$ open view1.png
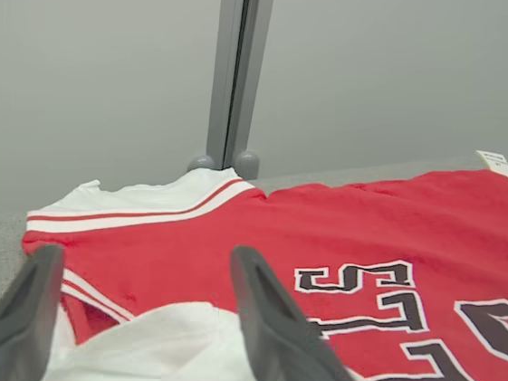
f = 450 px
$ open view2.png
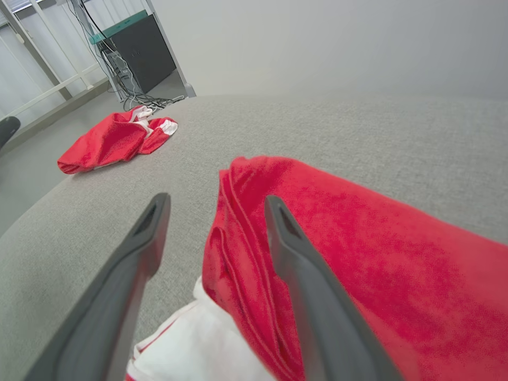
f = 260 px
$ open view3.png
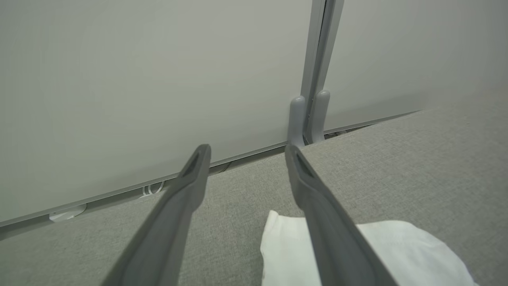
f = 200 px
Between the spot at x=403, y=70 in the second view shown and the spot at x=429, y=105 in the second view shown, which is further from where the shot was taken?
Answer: Probably the spot at x=403, y=70 in the second view shown.
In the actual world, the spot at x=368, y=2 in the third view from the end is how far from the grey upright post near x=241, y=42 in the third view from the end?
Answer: Best guess: 169 mm.
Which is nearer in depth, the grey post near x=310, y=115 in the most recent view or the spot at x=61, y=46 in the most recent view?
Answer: Going with the spot at x=61, y=46 in the most recent view.
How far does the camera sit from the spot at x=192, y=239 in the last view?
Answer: 161 mm or so.
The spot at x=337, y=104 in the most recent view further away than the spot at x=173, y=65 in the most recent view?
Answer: Yes.
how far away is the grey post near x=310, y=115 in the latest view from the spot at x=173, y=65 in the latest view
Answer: The distance is about 348 mm.
